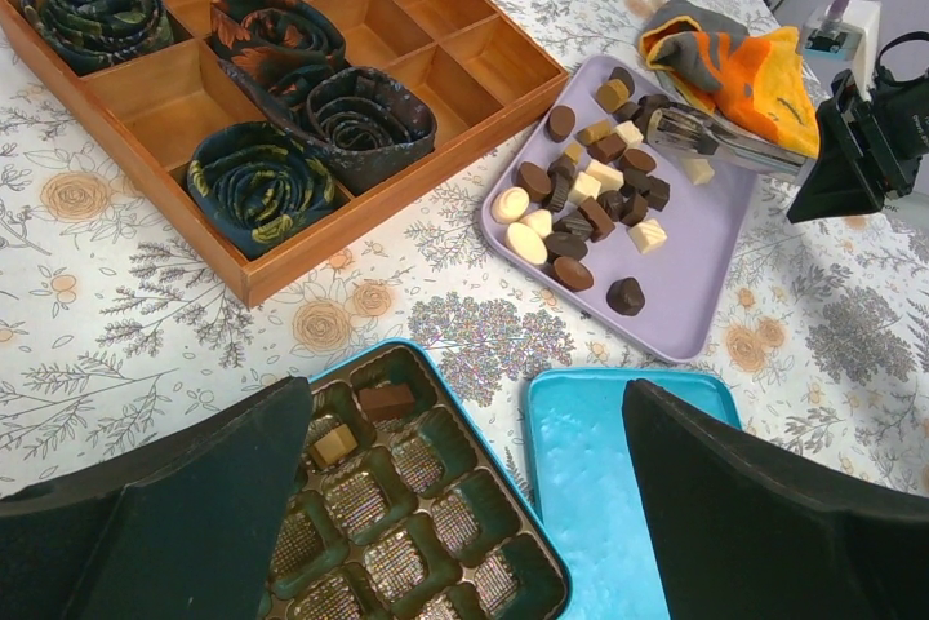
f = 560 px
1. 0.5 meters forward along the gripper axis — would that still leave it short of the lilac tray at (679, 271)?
no
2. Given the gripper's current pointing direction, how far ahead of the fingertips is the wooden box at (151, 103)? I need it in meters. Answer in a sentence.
Depth-wise, along the approach, the wooden box at (151, 103) lies in front of the fingers by 0.289 meters.
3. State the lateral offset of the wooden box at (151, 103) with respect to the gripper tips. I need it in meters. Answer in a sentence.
The left-right offset of the wooden box at (151, 103) with respect to the end effector is 0.231 meters to the left.
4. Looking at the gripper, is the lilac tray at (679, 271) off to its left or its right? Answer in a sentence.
In this image, the lilac tray at (679, 271) sits on the gripper's right.
